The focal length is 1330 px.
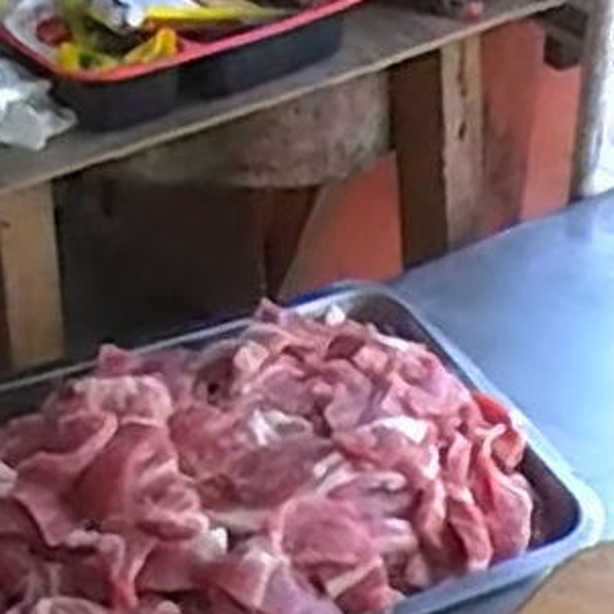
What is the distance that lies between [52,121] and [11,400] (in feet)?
0.520

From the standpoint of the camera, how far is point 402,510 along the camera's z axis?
633 mm

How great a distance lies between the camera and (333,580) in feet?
1.977

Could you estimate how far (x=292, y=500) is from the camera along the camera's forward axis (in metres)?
0.615

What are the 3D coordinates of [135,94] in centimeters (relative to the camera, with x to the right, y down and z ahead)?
(-9.7, -12.0, 76.2)

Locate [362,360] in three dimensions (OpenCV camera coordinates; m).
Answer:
(0.029, 0.028, 0.692)

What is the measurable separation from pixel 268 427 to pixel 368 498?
65 millimetres

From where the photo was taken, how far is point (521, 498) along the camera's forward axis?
652 mm

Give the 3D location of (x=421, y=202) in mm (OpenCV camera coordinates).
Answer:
(84, -76, 976)

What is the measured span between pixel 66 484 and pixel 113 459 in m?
0.026

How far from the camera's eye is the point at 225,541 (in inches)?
23.93

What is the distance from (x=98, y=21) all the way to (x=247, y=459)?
0.275 m

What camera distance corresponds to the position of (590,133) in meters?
0.941

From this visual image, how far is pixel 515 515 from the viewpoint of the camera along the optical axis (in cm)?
64.5

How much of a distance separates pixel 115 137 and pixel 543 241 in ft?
1.044

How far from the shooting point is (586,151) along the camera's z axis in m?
0.950

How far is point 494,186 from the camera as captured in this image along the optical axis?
5.782 ft
